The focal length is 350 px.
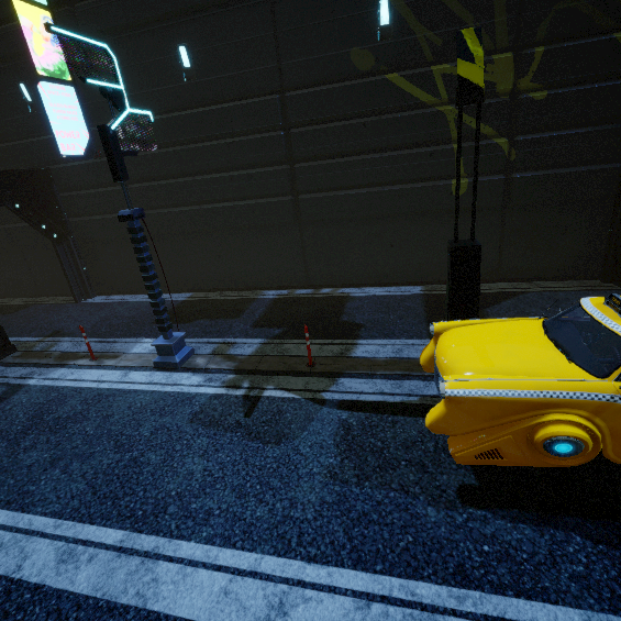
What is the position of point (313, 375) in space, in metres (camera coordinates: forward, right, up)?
(7.37, 0.07, -1.33)

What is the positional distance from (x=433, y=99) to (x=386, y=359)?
687 centimetres

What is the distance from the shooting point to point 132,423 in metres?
6.60

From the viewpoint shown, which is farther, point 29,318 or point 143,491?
point 29,318

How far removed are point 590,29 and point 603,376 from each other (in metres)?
8.98

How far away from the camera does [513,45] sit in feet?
27.2

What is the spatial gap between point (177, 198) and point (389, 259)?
289 inches

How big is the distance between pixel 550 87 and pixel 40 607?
1323 cm

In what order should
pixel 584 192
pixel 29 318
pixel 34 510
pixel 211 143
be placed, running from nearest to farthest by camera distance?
pixel 34 510, pixel 584 192, pixel 211 143, pixel 29 318

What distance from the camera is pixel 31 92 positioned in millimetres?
11454

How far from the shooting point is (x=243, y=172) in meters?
10.9

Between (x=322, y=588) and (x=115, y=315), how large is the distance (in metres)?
10.9

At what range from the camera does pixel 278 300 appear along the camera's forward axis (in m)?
11.4

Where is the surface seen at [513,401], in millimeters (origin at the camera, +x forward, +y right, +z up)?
(3792, 2166, -963)

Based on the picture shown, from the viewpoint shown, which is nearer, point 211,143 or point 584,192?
point 584,192

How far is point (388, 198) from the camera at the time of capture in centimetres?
1020

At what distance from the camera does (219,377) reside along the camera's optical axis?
7691mm

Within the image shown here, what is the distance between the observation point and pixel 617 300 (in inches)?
155

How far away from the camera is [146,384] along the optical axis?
7782 millimetres

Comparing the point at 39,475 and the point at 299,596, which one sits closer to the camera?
the point at 299,596

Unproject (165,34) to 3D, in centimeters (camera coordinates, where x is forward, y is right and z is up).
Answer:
(985, -420, 800)

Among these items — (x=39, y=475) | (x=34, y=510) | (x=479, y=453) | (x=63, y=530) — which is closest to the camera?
(x=479, y=453)

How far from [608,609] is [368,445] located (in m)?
2.88
